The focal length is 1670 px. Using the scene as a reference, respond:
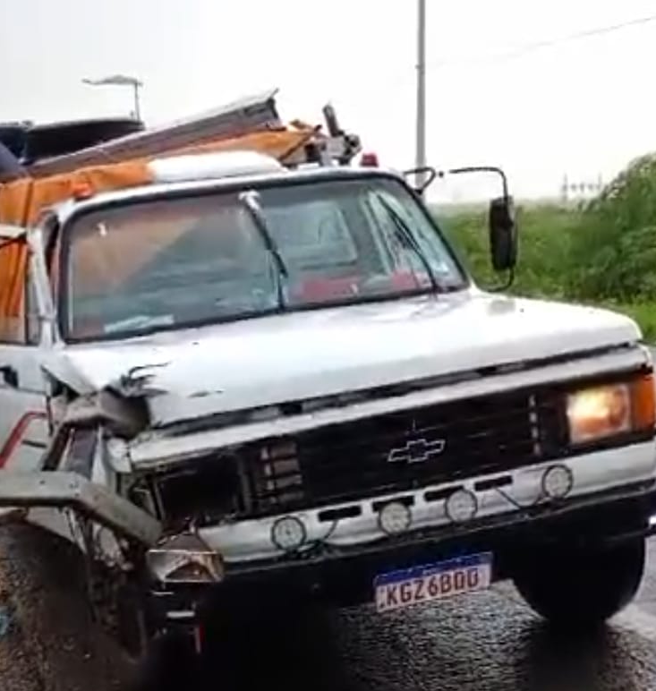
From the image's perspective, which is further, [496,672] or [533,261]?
[533,261]

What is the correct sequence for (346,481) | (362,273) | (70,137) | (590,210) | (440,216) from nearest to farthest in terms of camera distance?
(346,481)
(362,273)
(440,216)
(70,137)
(590,210)

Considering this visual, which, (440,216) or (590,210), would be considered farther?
(590,210)

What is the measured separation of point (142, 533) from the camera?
18.4 ft

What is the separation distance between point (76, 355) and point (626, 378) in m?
2.14

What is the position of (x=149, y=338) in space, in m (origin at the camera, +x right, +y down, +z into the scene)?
(-0.72, -0.03, 6.71)

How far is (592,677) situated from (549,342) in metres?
1.38

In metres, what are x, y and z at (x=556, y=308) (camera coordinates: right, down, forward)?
(0.91, -0.15, 6.72)

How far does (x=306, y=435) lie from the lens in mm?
5766

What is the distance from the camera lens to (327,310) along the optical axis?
6941 mm

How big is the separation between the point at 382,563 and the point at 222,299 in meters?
1.64

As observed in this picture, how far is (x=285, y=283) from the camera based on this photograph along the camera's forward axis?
7079 mm

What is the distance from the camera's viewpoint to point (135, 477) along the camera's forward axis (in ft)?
18.7

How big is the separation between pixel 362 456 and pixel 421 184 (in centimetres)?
363

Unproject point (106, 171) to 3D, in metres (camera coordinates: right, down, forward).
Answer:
(-1.09, -0.85, 8.23)

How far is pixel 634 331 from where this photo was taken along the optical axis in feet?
20.7

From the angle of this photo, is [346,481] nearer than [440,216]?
Yes

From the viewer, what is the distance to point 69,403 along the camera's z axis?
651 centimetres

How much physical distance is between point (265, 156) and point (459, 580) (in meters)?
3.43

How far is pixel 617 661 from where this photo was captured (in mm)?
6700

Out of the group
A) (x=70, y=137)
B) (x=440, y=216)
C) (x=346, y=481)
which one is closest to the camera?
(x=346, y=481)

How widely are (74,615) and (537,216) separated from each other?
132 ft

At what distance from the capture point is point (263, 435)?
5.72 meters
